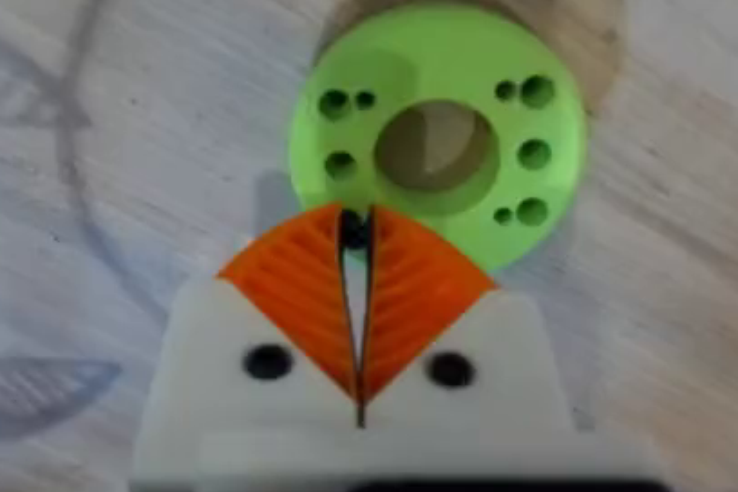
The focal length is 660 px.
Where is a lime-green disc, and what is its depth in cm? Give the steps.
Pixel: (436, 51)
Endpoints: (310, 80), (581, 172)
Span in pixels = sqrt((581 - 310)^2 + (172 - 80)^2) = 286 px
Real span ≈ 8.4 cm
Depth = focal length * real span / span in pixels = 660 * 8.4 / 286 = 19.4 cm
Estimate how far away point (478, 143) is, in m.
0.21
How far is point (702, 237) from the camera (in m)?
0.23
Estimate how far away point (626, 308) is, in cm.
24.0
